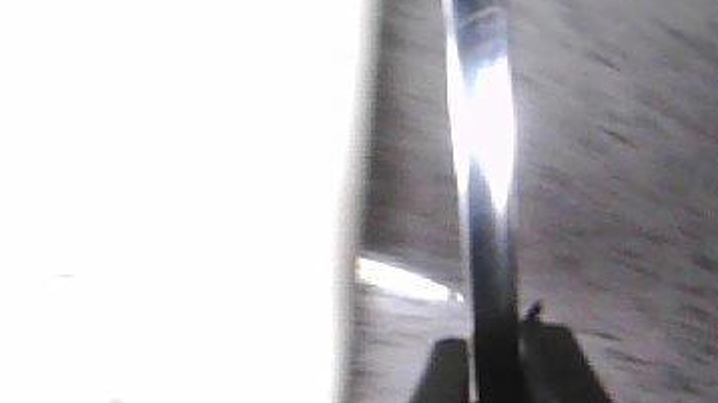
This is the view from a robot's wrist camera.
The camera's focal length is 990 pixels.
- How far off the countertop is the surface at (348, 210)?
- around 0.0 cm
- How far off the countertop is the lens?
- around 17.6 cm
